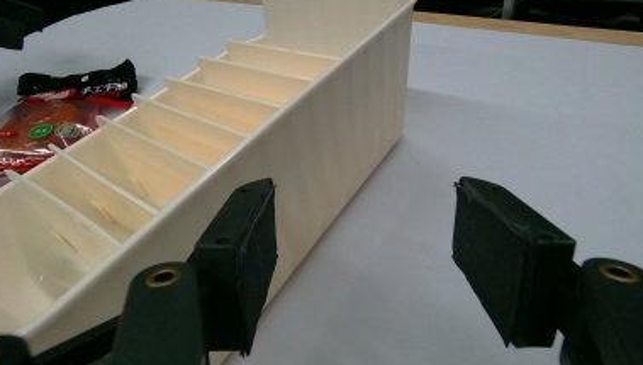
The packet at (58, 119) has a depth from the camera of 32.0 cm.
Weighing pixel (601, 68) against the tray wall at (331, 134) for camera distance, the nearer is the tray wall at (331, 134).
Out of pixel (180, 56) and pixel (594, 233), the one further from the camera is pixel (180, 56).
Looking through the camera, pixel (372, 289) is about 17.5 cm away.
